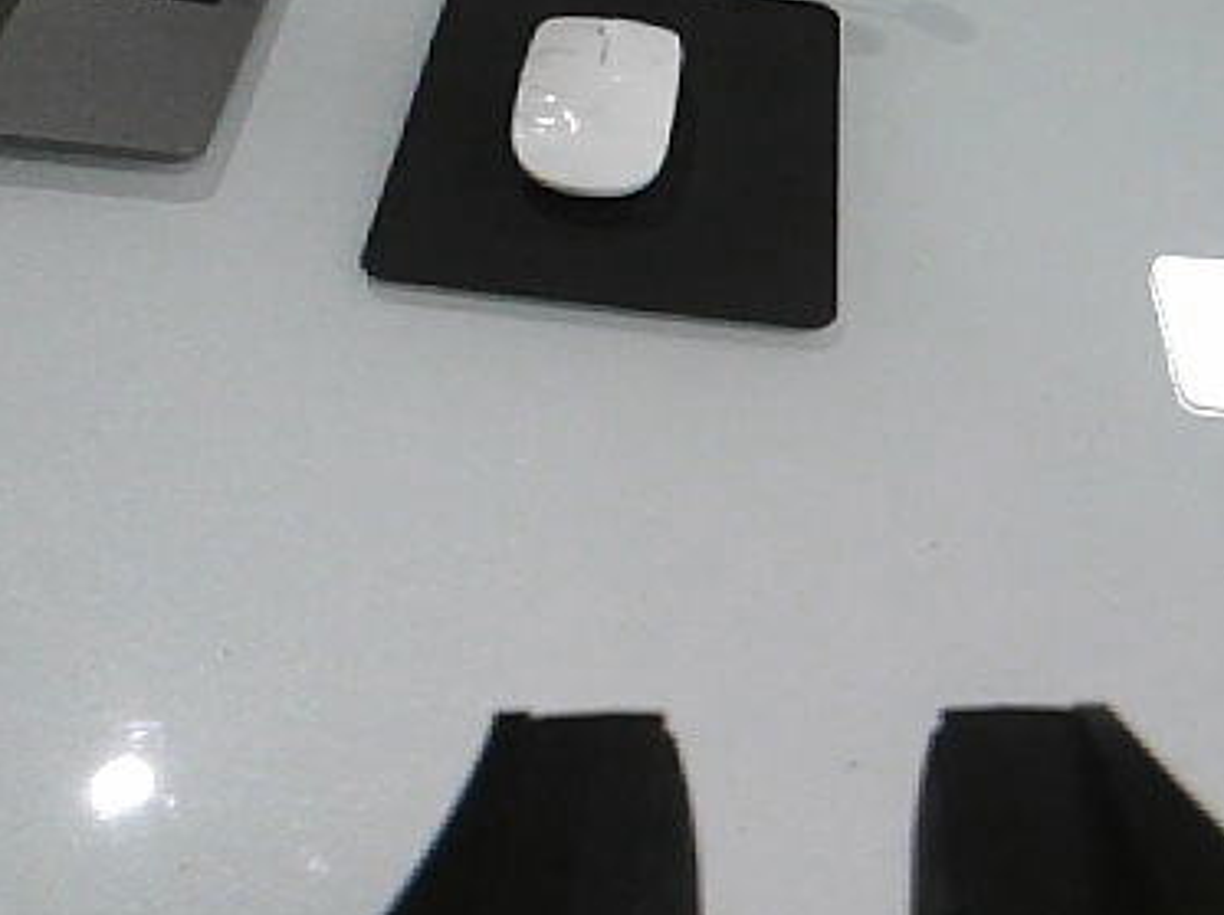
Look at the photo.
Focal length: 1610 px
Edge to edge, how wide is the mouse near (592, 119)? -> Approx. 2.3 inches
